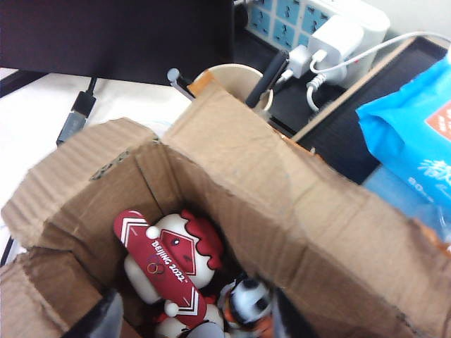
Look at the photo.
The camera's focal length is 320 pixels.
[request] How much approach distance remains between the fingertips and the doll at pixel [246, 305] in cm?
[reply] 6.6 centimeters
[request] How much approach distance remains between the fingertips and the power strip at pixel [317, 21] in cm?
[reply] 32.6 centimeters
[request] How much approach distance remains between the fingertips and the paper box at pixel [232, 191] in cm?
[reply] 9.2 centimeters
[request] Aligning with the power strip at pixel [317, 21]. Lateral correction? Vertical correction in cm?
[reply] 9.9 centimeters to the right, 3.4 centimeters up
[request] Compute the lateral displacement of the doll at pixel [246, 305] from the center of the fingertips. Use cm.
[reply] 1.8 centimeters to the right
[request] how far sideways is the paper box at pixel [232, 191] from the tool tip
Use cm.
[reply] 0.9 centimeters to the right
